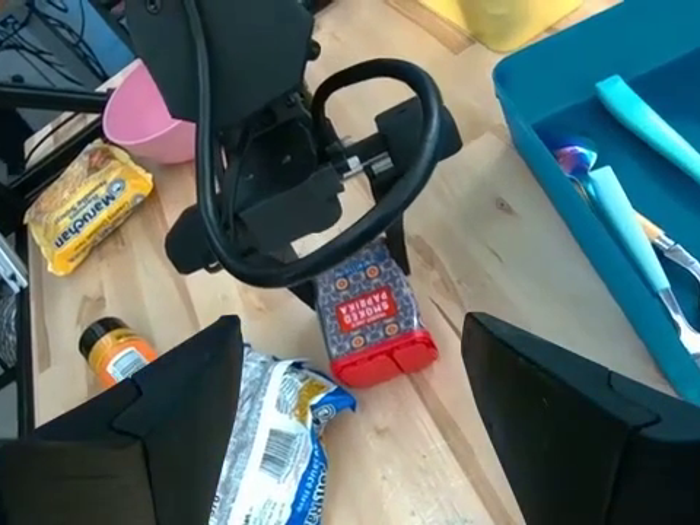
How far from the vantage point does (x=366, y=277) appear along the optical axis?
1.045ft

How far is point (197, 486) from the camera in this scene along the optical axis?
7.7 centimetres

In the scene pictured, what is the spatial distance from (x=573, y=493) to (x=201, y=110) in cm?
16.0

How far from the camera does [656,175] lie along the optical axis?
32.8 cm

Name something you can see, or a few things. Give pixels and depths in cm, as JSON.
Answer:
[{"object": "tin", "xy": [374, 315], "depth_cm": 30.4}]

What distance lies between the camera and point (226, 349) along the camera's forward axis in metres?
0.089

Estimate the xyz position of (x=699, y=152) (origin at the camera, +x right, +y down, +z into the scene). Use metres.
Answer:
(0.230, -0.073, 0.327)

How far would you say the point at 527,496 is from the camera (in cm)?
9.2

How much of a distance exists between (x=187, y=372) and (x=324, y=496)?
0.266 meters

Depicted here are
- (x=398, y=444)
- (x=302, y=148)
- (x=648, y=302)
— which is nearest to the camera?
(x=302, y=148)

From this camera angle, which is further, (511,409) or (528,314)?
(528,314)

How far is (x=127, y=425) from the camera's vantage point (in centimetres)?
5.9

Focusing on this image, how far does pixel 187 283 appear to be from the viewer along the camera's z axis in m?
0.436

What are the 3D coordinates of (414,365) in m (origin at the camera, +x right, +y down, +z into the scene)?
(0.041, 0.066, 0.312)

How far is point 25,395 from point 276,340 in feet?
0.901

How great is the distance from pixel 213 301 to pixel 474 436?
240mm

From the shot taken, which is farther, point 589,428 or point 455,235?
point 455,235

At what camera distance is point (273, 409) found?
0.306 metres
